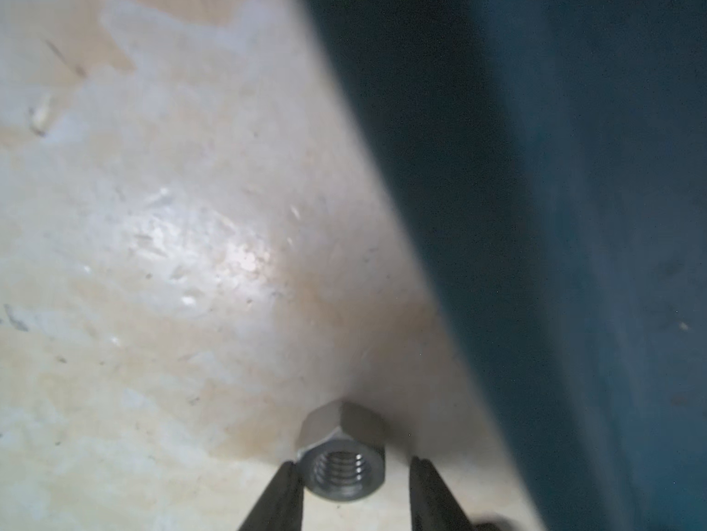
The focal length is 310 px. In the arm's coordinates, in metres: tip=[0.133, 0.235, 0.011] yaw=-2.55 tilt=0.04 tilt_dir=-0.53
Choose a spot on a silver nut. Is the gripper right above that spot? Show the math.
Silver nut: pixel (341, 444)
Going straight down, the gripper lands at: (360, 463)
Error right in the image ≈ -0.005 m
Error up in the image ≈ 0.017 m
Image right, in the arm's axes = (cos(yaw), sin(yaw)) = (cos(-2.55), sin(-2.55)) = (-0.830, -0.558)
Image up, in the arm's axes = (-sin(yaw), cos(yaw)) = (0.558, -0.830)
Move = error right × image right + error up × image up = -0.005 × (-0.830, -0.558) + 0.017 × (0.558, -0.830) = (0.014, -0.011) m
Goal = tip + move = (0.133, 0.235) + (0.014, -0.011) = (0.147, 0.224) m
Distance to move = √(0.014² + (-0.011)²) = 0.018 m
Lined up (within 0.02 m)? 0.018 < 0.02, so yes
